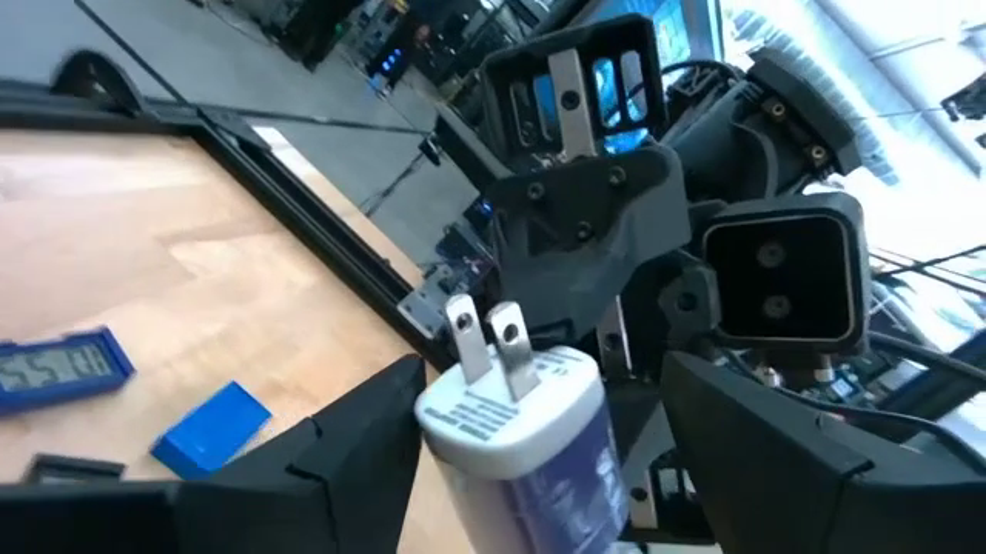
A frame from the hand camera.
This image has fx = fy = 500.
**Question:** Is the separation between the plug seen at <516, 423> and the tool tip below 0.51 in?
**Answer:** No.

